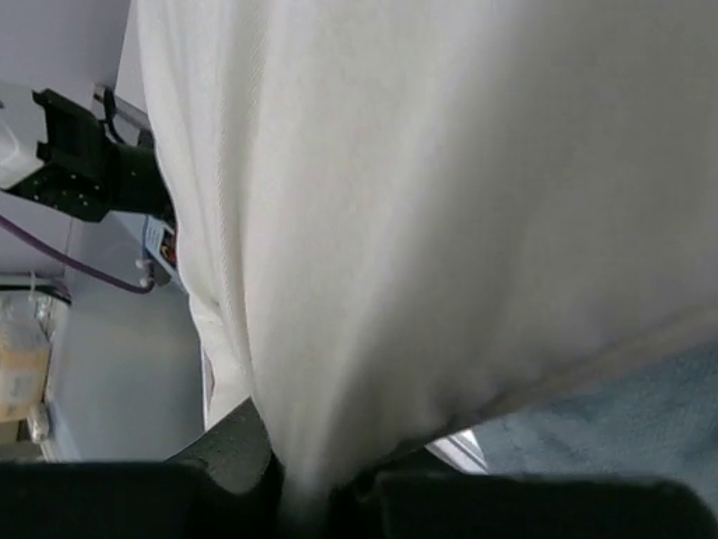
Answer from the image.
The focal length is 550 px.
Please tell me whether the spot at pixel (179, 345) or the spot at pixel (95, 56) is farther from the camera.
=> The spot at pixel (95, 56)
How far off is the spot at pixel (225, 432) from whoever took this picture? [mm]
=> 89 millimetres
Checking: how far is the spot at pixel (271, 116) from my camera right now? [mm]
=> 139 millimetres
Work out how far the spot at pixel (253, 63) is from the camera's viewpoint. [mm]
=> 142 millimetres
